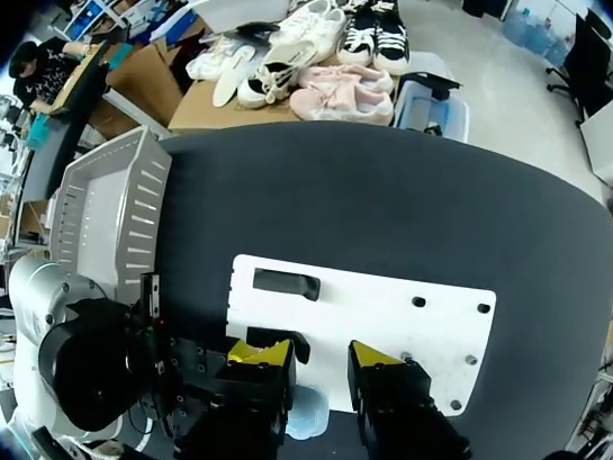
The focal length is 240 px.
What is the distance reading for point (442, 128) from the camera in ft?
2.698

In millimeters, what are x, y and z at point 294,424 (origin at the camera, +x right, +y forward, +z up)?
(-8, 85, -92)

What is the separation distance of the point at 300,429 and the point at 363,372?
50mm

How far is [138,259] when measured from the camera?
25.8cm

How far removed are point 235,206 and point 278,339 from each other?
16.0 centimetres

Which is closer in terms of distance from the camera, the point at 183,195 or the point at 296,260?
the point at 296,260

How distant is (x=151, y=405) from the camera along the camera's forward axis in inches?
4.20

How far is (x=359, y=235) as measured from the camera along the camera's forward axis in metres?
0.244

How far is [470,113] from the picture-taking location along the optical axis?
98.8 centimetres

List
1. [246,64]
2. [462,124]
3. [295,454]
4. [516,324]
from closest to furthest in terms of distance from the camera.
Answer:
1. [516,324]
2. [295,454]
3. [246,64]
4. [462,124]

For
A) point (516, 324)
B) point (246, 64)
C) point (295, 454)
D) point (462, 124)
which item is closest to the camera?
point (516, 324)

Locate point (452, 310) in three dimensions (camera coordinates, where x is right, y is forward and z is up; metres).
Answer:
(0.151, 0.201, -0.081)

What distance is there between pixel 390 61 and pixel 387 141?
44.4 cm

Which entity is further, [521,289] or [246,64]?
[246,64]

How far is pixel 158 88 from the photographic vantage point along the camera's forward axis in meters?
0.983

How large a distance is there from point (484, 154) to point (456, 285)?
0.570 feet

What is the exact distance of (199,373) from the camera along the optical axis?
0.114m

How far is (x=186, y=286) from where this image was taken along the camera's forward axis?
0.273 meters

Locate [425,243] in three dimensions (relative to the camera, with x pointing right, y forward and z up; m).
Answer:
(0.126, 0.229, -0.012)

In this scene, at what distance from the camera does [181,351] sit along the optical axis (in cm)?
11.5

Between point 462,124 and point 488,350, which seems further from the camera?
point 462,124

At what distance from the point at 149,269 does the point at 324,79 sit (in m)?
0.542

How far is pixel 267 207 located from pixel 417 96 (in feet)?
3.267
